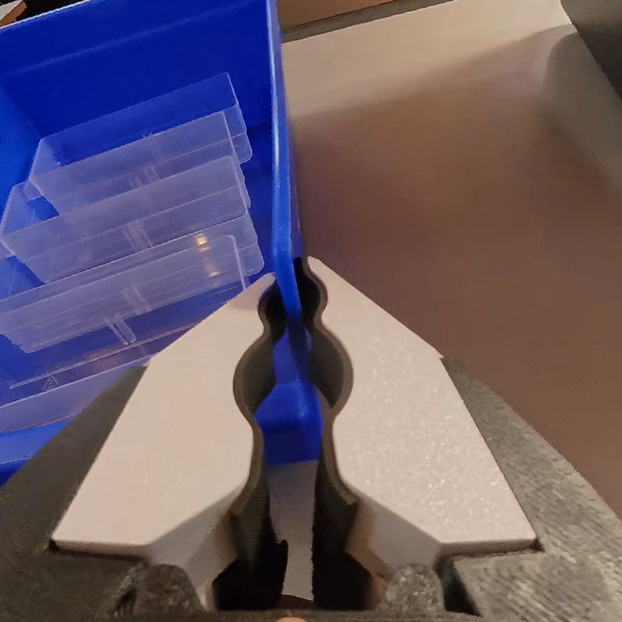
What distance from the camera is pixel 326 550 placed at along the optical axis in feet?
0.526

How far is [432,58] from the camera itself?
37.4cm

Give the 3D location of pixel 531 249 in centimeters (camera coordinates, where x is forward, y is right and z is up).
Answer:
(23.1, 10.1, 2.9)

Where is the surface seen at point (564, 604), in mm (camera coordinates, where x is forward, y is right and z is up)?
(59, 30, -35)

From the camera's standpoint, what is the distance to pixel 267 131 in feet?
1.127

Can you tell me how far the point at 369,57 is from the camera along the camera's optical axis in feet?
1.313

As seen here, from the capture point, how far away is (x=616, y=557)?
64mm

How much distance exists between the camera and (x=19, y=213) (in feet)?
0.963

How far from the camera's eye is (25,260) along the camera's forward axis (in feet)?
0.886

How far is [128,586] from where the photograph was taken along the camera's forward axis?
0.192 ft

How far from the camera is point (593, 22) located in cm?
30.2
